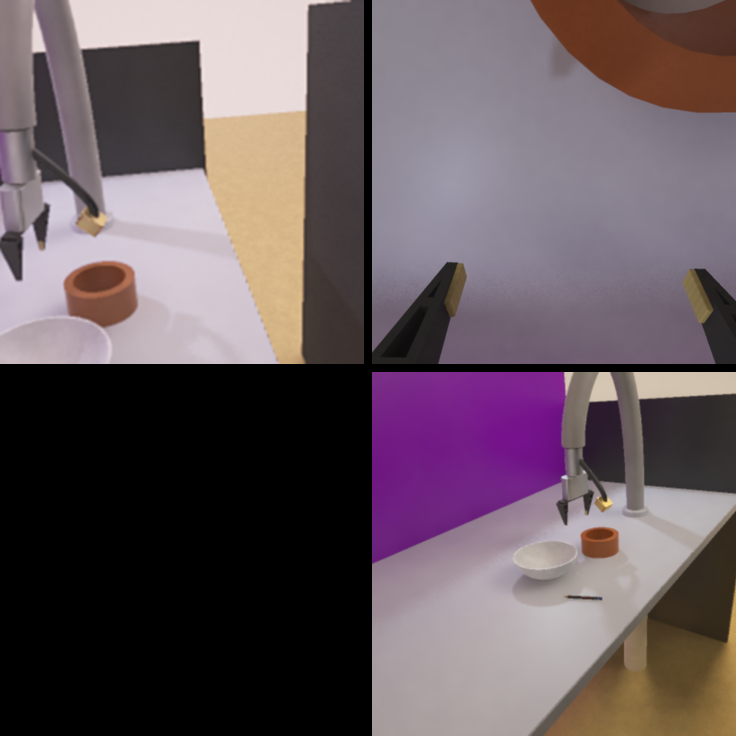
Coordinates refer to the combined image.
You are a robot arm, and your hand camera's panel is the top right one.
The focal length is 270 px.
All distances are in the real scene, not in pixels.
Straight-line distance, the spot at (x=544, y=345) to the spot at (x=603, y=170)? No need to be exact. Answer: ~26cm
Find the depth of the spot at (x=537, y=272). No need to be exact. Answer: ~21cm
Estimate how far from the lens the spot at (x=422, y=248) is. No need to be exact. Answer: ~20cm
